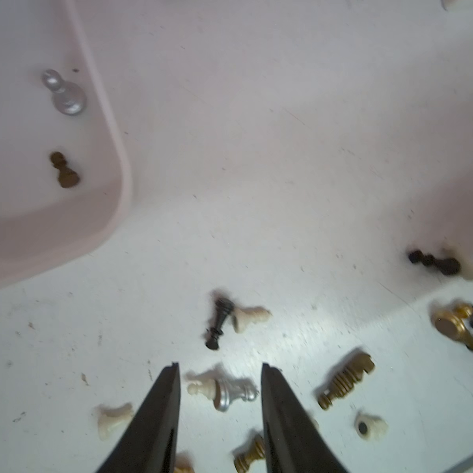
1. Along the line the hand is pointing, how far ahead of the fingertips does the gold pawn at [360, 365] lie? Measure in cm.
~10.6 cm
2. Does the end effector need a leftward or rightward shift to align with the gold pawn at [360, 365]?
right
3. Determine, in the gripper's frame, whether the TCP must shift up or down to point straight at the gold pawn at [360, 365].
down
